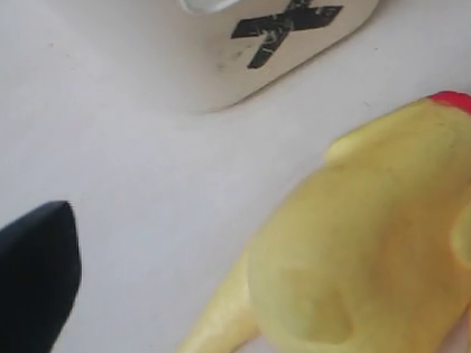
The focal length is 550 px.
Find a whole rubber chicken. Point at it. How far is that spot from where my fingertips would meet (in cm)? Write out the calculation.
Where the fingertips would meet: at (301, 241), depth ≈ 12.0 cm
Whole rubber chicken: at (363, 270), depth ≈ 18.3 cm
Forward = object depth - fingertip depth = 18.3 - 12.0 = 6.3 cm
Right of the fingertips ≈ 2.2 cm
Down from the fingertips ≈ 2.6 cm
Straight-line distance = √(forward² + right² + down²) = √(6.3² + 2.2² + 2.6²) = 7.2 cm
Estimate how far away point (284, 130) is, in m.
0.290
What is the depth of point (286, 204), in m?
0.208
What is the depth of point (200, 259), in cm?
26.4
